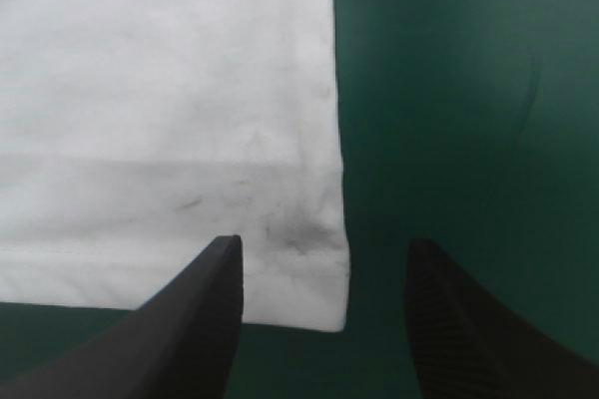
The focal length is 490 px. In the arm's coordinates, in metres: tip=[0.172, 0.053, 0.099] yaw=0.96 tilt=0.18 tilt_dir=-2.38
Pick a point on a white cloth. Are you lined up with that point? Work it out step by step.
White cloth: at (170, 106)
Spot straight below the gripper: (337, 226)
Gap right in the image ≈ -0.049 m
Gap up in the image ≈ 0.034 m
Image right, in the arm's axes = (cos(yaw), sin(yaw)) = (cos(0.96), sin(0.96)) = (0.574, 0.819)
Image up, in the arm's axes = (-sin(yaw), cos(yaw)) = (-0.819, 0.574)
Move = gap right × image right + gap up × image up = -0.049 × (0.574, 0.819) + 0.034 × (-0.819, 0.574) = (-0.056, -0.021) m
New position = tip + move = (0.172, 0.053) + (-0.056, -0.021) = (0.116, 0.032) m
Distance to move = √((-0.056)² + (-0.021)²) = 0.060 m
Lined up (within 0.02 m)? 0.060 ≥ 0.02, so no
